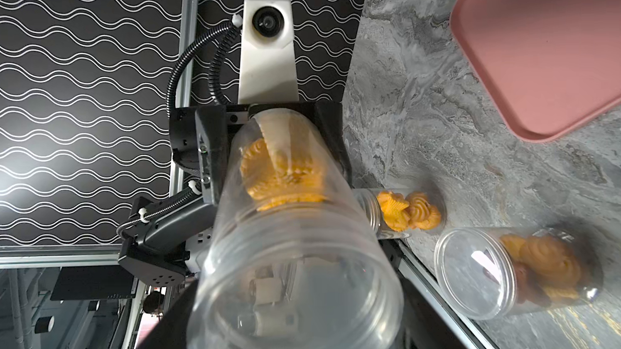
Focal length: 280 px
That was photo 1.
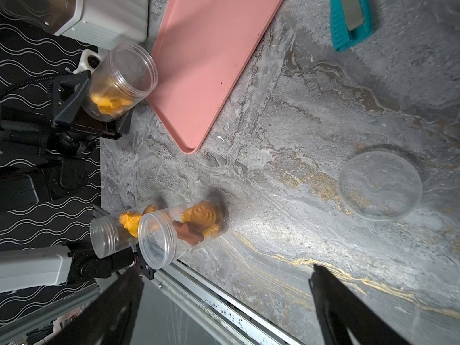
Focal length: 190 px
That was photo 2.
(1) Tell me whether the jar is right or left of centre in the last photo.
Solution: Left.
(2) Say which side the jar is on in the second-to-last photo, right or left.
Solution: Right.
